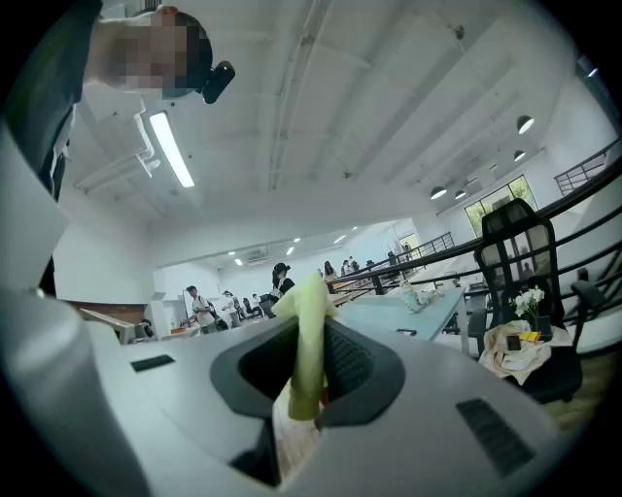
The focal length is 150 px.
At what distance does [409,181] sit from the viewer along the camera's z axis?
4780 millimetres

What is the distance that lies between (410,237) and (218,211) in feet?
20.570

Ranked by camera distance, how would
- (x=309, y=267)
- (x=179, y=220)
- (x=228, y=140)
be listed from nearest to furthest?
(x=228, y=140) < (x=179, y=220) < (x=309, y=267)

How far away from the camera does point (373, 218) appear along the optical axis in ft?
13.510

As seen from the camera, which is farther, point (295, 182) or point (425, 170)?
point (425, 170)

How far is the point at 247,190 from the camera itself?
122.38 inches

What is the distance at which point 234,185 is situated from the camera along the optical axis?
281.2 centimetres

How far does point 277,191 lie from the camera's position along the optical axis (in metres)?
3.381

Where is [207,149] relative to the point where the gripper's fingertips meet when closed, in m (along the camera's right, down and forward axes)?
(-1.697, -1.562, 1.732)

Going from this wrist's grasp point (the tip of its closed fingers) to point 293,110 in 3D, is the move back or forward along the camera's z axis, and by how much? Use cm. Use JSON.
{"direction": "forward", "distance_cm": 159.5}

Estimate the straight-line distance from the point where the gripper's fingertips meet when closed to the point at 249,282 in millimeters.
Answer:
6106

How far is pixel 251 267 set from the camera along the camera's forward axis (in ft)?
18.477

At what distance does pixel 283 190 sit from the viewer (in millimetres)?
3437

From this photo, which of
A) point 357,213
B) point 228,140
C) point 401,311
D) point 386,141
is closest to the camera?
point 401,311

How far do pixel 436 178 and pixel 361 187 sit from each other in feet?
12.291

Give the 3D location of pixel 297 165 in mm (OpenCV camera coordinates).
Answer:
(-315, -1764, 3114)

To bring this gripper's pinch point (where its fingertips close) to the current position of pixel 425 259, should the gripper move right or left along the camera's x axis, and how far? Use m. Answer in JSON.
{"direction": "right", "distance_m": 1.074}

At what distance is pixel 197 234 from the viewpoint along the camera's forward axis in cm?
256.0

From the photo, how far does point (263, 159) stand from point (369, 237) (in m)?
4.602

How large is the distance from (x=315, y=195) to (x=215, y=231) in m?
2.535

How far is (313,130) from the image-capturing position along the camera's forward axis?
237.7cm

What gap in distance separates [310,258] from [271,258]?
5.055 feet

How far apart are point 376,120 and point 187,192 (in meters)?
4.254

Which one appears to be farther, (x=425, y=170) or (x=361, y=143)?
(x=425, y=170)

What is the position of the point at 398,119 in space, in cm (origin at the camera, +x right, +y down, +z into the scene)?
(198.3, -277.7, 240.9)

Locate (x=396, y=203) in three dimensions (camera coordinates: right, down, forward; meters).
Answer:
(3.018, -1.382, 4.681)

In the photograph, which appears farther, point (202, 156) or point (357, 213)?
point (357, 213)
